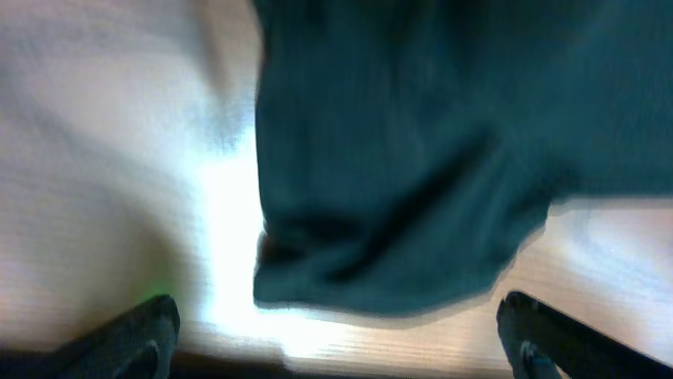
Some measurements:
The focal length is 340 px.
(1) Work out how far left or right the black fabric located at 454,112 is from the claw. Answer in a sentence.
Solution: The side offset from the fingertips to the black fabric located at 454,112 works out to 55 mm right.
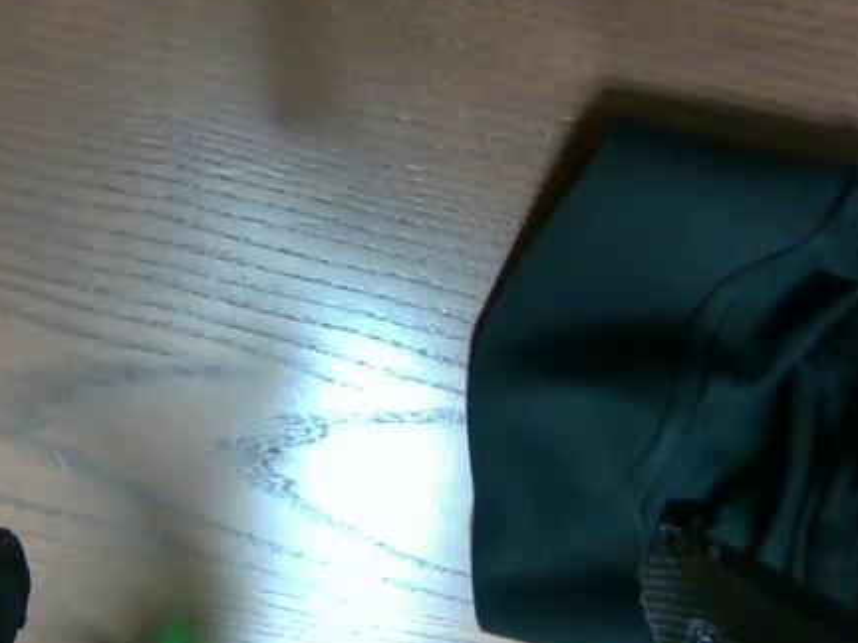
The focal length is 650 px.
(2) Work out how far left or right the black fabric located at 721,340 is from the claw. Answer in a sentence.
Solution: The side offset from the fingertips to the black fabric located at 721,340 works out to 122 mm right.
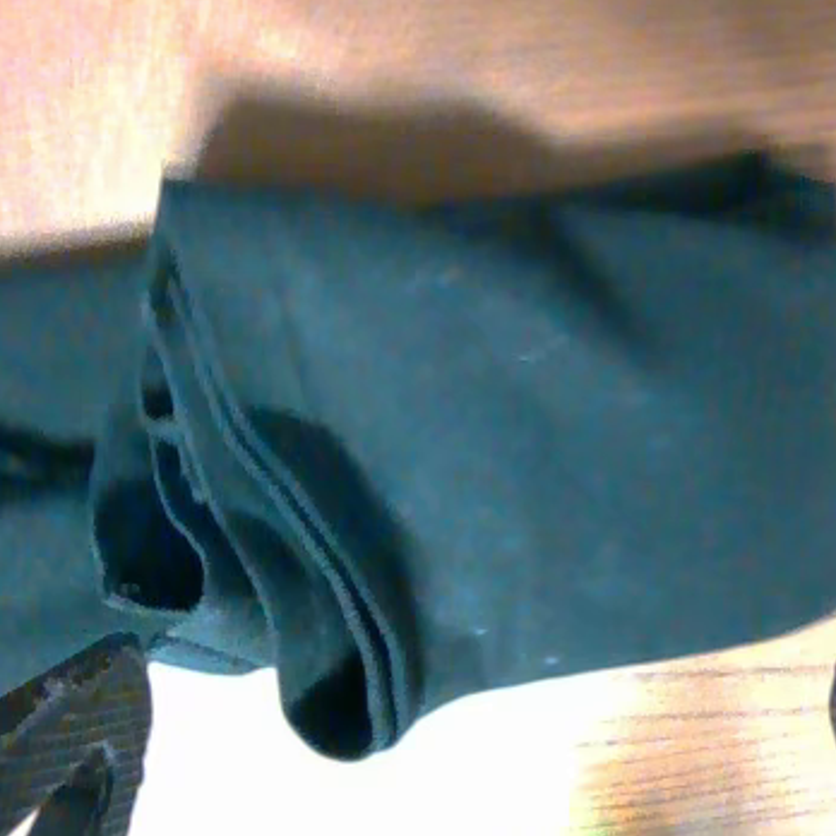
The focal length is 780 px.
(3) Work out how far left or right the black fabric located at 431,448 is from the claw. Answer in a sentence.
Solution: The side offset from the fingertips to the black fabric located at 431,448 works out to 13 mm left.
